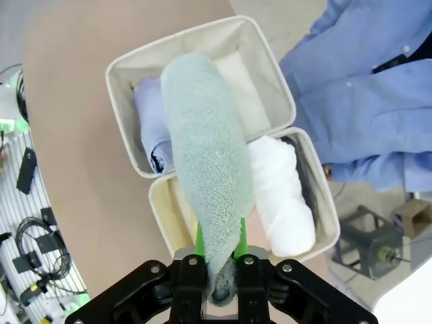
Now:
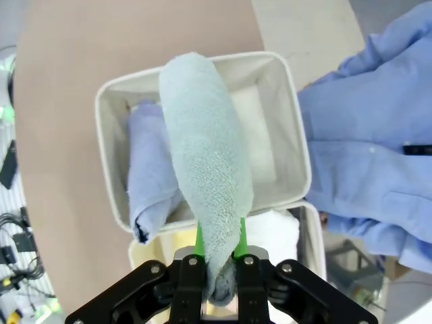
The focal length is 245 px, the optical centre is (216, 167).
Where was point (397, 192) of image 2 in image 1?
[381, 114]
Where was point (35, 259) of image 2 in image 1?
[59, 258]
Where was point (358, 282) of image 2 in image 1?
[377, 241]
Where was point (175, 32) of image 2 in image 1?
[162, 22]
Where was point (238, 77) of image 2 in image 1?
[220, 44]
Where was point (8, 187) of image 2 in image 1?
[26, 193]
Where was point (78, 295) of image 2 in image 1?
[105, 276]
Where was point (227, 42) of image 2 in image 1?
[207, 22]
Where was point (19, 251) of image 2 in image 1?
[42, 253]
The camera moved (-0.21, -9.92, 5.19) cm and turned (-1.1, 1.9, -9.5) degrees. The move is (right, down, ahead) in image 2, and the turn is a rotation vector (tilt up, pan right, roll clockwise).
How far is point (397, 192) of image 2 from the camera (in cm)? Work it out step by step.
Same point in image 1: (381, 114)
Lens distortion: too large to triangulate
Depth by eye ≈ 33.9 cm
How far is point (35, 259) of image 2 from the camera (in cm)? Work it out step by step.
Same point in image 1: (59, 258)
Lens distortion: too large to triangulate
Depth by eye ≈ 59.2 cm
